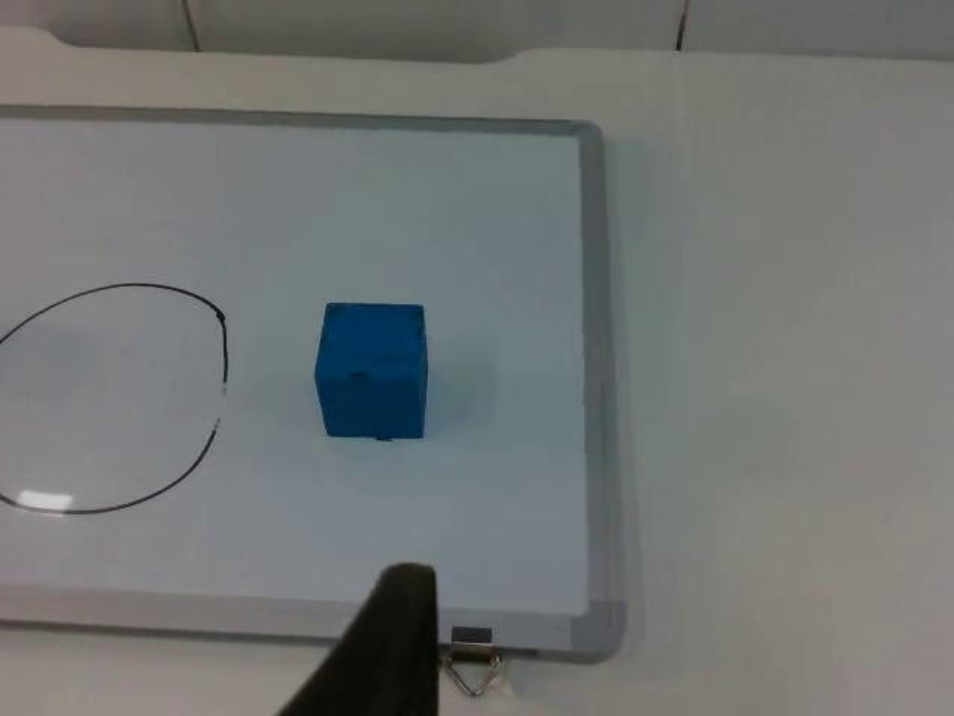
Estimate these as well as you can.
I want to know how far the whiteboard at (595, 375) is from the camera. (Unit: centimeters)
49.3
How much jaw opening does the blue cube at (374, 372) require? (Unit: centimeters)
5.3
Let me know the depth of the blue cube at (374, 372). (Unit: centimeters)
42.5
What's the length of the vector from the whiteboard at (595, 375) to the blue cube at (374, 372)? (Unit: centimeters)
13.1
